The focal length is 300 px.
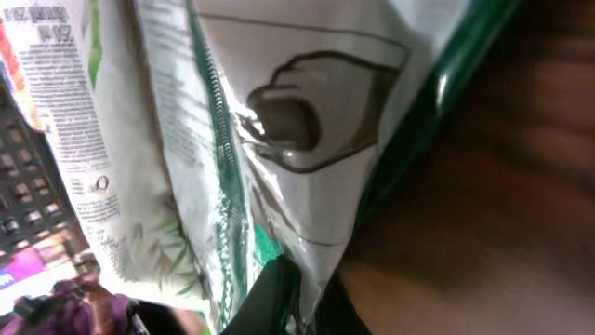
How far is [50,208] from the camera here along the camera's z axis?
379mm

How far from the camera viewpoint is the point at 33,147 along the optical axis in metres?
0.35

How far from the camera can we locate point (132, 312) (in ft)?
1.29

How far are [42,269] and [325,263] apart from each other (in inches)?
102.43

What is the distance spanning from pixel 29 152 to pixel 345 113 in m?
0.42

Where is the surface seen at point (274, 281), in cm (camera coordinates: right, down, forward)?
(-0.5, 3.0, 7.8)

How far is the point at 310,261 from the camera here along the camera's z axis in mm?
81

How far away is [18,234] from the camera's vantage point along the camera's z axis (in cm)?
35.9

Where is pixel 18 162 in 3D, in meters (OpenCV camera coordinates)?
(-0.316, -0.005, 0.341)

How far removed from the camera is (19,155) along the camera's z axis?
0.34m

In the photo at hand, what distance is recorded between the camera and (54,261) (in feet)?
6.59

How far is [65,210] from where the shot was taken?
39.6 centimetres

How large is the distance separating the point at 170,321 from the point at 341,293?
0.37 meters

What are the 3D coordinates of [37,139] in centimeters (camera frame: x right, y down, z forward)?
(-30.0, -3.2, 34.8)

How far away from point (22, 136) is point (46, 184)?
0.06 meters

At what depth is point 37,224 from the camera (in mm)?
373
